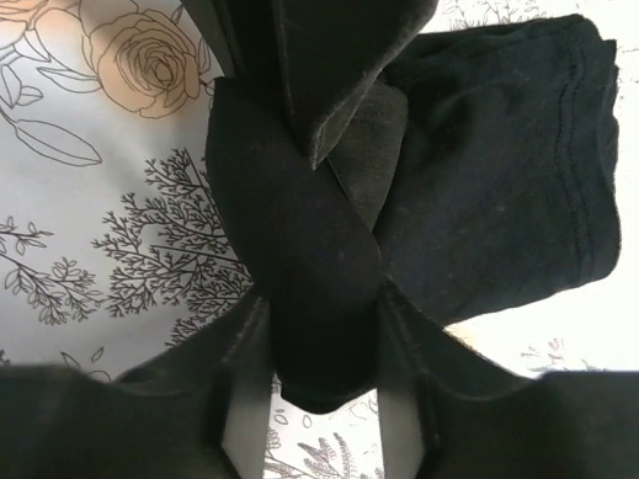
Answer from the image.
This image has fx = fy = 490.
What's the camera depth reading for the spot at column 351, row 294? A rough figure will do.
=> Roughly 12 cm.
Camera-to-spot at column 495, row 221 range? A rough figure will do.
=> I'd estimate 16 cm.
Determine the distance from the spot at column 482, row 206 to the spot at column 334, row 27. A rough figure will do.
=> About 11 cm apart.
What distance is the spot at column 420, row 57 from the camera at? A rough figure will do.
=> I'd say 15 cm.
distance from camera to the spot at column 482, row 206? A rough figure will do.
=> Somewhere near 16 cm.
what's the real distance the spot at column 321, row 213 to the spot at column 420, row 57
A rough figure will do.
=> They're about 7 cm apart.
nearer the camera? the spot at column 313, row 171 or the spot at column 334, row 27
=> The spot at column 334, row 27, I think.
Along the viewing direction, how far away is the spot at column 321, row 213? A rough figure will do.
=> The depth is 12 cm.
